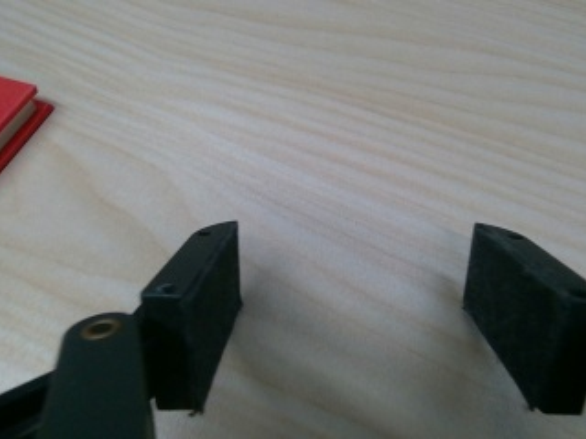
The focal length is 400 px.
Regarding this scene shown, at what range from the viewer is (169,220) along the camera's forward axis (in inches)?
4.77

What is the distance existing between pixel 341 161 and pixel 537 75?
0.086m

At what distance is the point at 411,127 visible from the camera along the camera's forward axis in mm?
135

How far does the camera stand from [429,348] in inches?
3.91

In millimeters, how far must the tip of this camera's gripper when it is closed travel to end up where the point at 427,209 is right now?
29

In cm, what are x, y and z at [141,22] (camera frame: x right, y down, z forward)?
(-6.2, -8.1, 16.7)

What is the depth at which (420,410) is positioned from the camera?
0.304 ft

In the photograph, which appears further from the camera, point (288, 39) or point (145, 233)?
point (288, 39)

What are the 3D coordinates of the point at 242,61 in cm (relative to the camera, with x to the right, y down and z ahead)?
(-1.9, -6.1, 15.4)

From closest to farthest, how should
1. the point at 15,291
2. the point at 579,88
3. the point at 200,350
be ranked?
the point at 200,350 → the point at 15,291 → the point at 579,88

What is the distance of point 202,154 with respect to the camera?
0.133 meters

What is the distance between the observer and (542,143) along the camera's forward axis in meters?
0.129

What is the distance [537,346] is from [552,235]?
0.203 ft

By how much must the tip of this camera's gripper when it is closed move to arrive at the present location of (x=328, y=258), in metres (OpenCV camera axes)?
(-0.005, 0.005, 0.001)

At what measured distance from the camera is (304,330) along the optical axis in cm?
10.3

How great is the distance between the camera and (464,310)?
104 mm

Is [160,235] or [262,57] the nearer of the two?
[160,235]

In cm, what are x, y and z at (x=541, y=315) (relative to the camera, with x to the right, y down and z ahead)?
(4.2, 1.6, 6.4)

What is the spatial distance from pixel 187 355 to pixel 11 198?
0.321 ft

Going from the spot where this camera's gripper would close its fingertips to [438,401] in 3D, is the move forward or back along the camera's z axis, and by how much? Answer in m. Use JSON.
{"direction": "back", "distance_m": 0.018}

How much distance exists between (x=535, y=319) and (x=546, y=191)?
0.072 metres

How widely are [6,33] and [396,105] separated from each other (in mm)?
158

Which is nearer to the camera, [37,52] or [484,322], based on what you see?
[484,322]

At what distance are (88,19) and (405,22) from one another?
13.1 centimetres

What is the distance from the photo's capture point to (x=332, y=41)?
15.8 cm

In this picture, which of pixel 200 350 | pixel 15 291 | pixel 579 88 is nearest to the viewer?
pixel 200 350

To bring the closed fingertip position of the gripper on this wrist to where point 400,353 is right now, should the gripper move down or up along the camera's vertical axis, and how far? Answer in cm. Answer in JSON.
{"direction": "down", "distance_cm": 2.8}
